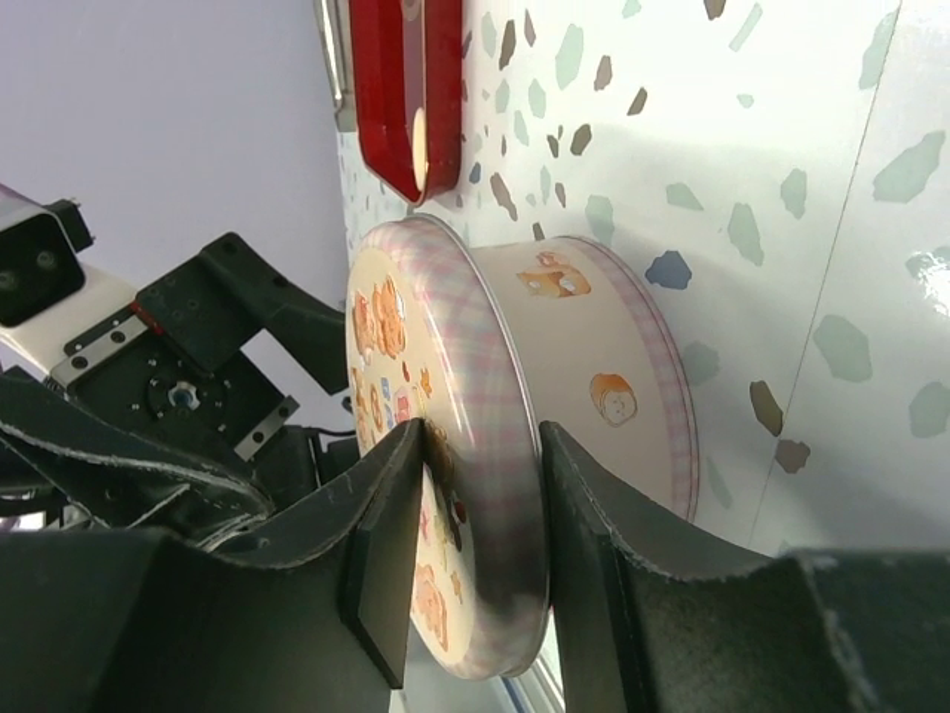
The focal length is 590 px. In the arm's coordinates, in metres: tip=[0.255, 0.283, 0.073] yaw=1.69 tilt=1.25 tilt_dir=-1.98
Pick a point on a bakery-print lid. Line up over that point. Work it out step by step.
Bakery-print lid: pixel (431, 352)
Going straight down, the gripper lands at: (611, 411)
Gap right in the image ~ 0.003 m
Gap up in the image ~ 0.025 m
Image right, in the arm's axes = (cos(yaw), sin(yaw)) = (cos(1.69), sin(1.69)) = (-0.119, 0.993)
Image up, in the arm's axes = (-sin(yaw), cos(yaw)) = (-0.993, -0.119)
Move = gap right * image right + gap up * image up = 0.003 * (-0.119, 0.993) + 0.025 * (-0.993, -0.119) = (-0.025, 0.000) m
Goal = tip + move = (0.255, 0.283) + (-0.025, 0.000) = (0.230, 0.283) m
Length of the move = sqrt((-0.025)**2 + 0.000**2) = 0.025 m
Lined up before moving (within 0.02 m)? 0.025 >= 0.02, so no
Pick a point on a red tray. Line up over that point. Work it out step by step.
Red tray: pixel (407, 40)
Going straight down, the gripper lands at: (611, 411)
Gap right in the image ~ -0.278 m
Gap up in the image ~ 0.125 m
Image right, in the arm's axes = (cos(yaw), sin(yaw)) = (cos(1.69), sin(1.69)) = (-0.119, 0.993)
Image up, in the arm's axes = (-sin(yaw), cos(yaw)) = (-0.993, -0.119)
Move = gap right * image right + gap up * image up = -0.278 * (-0.119, 0.993) + 0.125 * (-0.993, -0.119) = (-0.091, -0.291) m
Goal = tip + move = (0.255, 0.283) + (-0.091, -0.291) = (0.164, -0.008) m
Length of the move = sqrt((-0.091)**2 + (-0.291)**2) = 0.305 m
Lined up before moving (within 0.02 m)? 0.305 >= 0.02, so no
